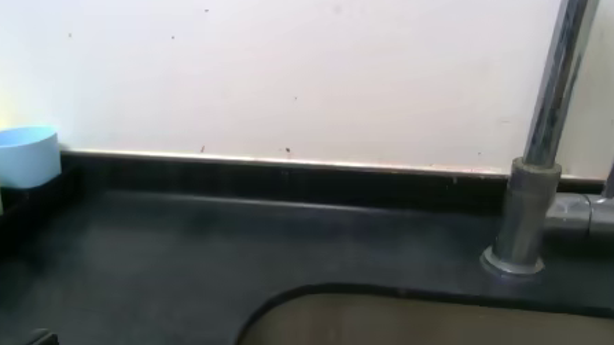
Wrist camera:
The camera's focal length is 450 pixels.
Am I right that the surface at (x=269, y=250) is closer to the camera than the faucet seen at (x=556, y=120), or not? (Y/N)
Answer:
N
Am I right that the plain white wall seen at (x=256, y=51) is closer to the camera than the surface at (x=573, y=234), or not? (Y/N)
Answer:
N
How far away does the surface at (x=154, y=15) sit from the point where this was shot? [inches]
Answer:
18.0in
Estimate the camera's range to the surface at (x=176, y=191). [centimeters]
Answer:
51.6cm
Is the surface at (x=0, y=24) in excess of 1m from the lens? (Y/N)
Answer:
N
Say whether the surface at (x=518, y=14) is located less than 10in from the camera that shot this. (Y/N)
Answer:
N
